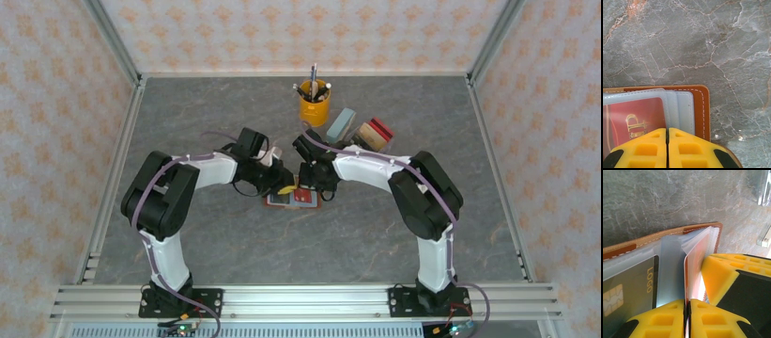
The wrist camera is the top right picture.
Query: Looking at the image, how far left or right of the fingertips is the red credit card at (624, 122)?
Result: 1.2 in to the left
